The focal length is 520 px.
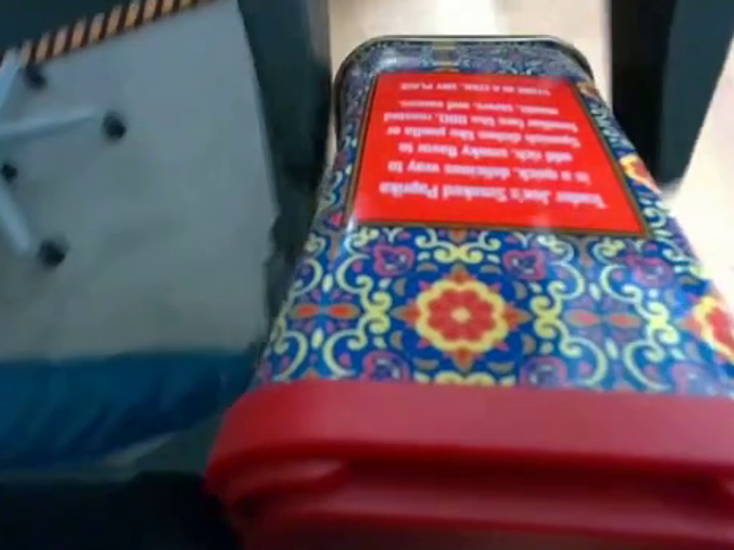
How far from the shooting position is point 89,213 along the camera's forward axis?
4.361 ft

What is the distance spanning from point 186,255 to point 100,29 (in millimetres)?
833

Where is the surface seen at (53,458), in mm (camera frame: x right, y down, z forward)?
(-377, 221, 622)

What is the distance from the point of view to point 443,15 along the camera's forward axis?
1.066 feet

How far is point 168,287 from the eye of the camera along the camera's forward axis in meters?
1.208

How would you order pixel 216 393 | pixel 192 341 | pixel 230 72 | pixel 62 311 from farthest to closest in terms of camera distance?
pixel 230 72
pixel 62 311
pixel 192 341
pixel 216 393

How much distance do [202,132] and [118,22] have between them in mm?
527

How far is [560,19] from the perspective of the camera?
0.995 feet

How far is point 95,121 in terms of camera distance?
136.8 cm

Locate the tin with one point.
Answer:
(487, 257)

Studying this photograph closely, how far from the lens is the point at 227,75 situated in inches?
53.51

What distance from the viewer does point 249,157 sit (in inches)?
49.99

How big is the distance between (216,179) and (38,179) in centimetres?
53.3

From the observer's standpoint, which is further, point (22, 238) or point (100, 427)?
point (22, 238)

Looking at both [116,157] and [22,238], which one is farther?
[116,157]

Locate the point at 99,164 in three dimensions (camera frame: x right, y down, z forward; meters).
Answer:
(-0.709, -0.294, 1.373)

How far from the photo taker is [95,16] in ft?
5.086

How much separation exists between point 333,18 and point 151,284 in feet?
3.347
